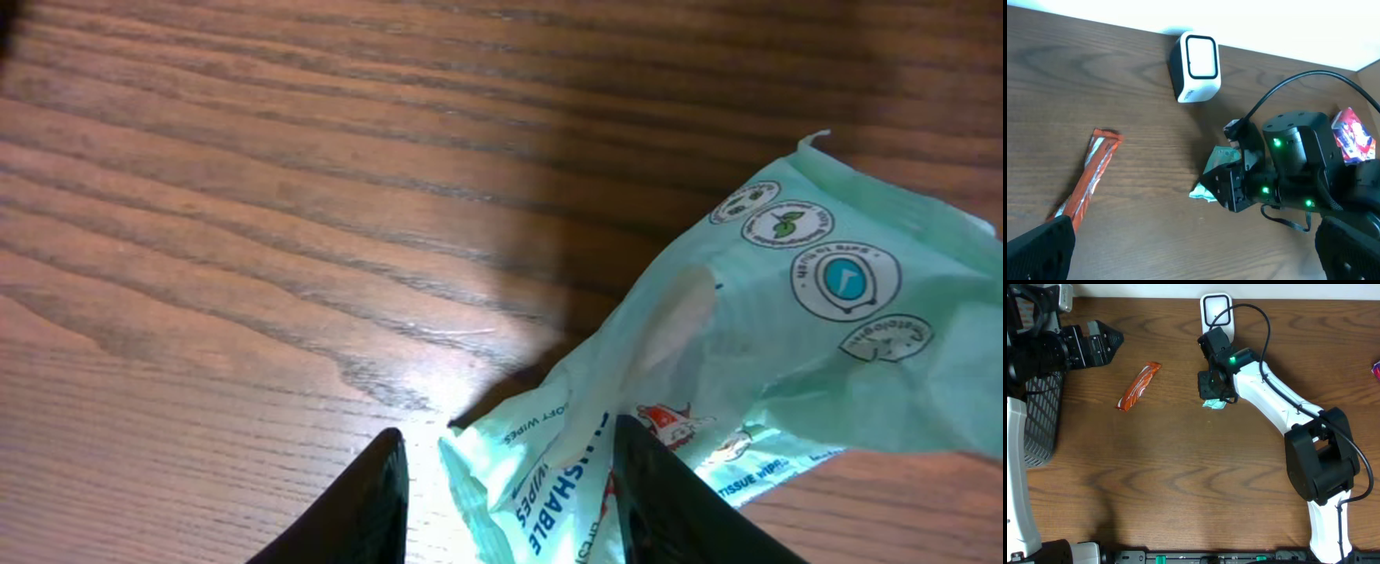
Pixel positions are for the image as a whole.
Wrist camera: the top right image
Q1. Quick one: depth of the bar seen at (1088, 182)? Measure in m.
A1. 0.365

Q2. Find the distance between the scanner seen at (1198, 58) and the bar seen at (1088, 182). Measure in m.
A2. 0.302

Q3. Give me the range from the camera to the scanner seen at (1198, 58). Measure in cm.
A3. 49.1

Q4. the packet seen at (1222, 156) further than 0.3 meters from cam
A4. yes

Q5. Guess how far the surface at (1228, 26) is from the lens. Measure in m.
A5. 0.584

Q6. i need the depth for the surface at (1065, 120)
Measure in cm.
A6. 41.4

